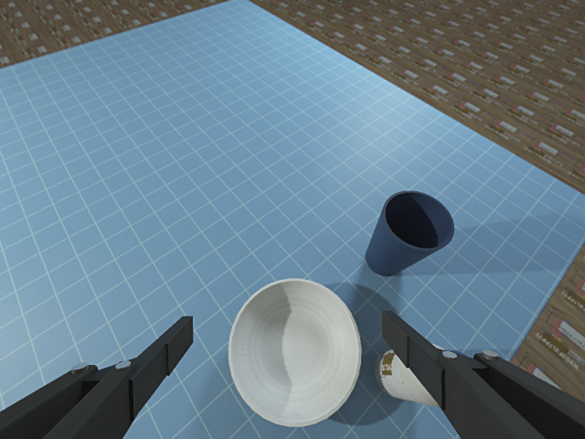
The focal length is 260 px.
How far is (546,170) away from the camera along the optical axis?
1300 mm

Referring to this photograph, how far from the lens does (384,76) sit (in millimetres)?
1702

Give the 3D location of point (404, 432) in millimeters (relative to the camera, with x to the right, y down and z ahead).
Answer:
(119, 226, 273)

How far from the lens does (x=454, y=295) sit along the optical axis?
0.349 m

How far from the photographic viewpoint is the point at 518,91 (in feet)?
5.398

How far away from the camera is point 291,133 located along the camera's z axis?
507mm

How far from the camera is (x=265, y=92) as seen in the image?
1.882 ft

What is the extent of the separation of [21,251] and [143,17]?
2.497 m

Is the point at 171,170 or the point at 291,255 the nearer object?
the point at 291,255

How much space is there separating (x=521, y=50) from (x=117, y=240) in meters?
2.810

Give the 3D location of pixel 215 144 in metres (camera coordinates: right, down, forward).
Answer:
(-0.146, -0.141, 0.486)

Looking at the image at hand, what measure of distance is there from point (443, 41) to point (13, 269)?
104.13 inches

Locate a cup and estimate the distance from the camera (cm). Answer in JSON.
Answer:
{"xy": [412, 227], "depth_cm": 33.4}

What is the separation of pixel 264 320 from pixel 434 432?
21.7cm

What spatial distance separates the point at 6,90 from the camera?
21.97 inches

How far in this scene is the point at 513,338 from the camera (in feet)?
1.060

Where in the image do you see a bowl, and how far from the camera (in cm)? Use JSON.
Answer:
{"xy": [294, 352], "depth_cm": 30.6}

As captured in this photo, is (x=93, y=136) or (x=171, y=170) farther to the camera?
(x=93, y=136)
